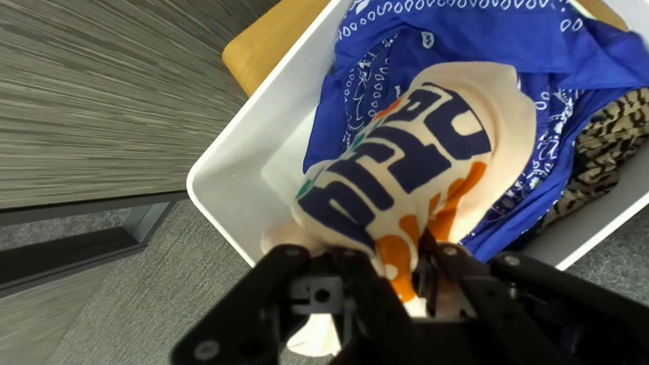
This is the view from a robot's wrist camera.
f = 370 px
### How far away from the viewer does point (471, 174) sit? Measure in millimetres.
Approximately 157 millimetres.

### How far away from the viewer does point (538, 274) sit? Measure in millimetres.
Approximately 114 millimetres.

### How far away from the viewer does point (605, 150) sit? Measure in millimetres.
Approximately 324 millimetres.

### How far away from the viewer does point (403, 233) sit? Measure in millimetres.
Approximately 139 millimetres.

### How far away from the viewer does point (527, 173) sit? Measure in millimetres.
Approximately 311 millimetres.

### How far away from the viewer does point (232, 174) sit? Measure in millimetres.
Approximately 423 millimetres.

